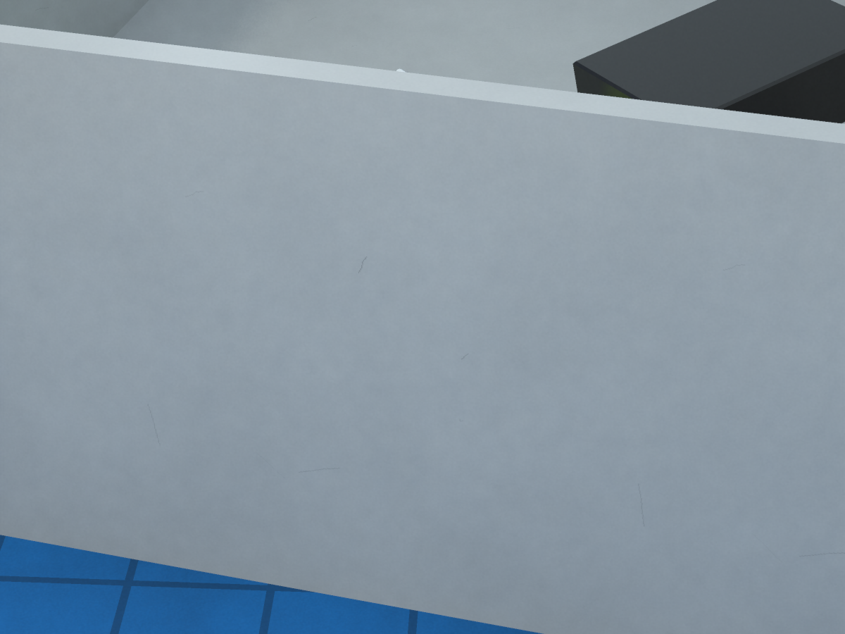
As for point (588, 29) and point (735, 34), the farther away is point (588, 29).
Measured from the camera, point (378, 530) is 21.2 inches away.
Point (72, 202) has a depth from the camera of 19.8 inches.
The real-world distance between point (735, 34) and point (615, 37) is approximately 12.3 inches.
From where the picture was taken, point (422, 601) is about 21.6 inches away.
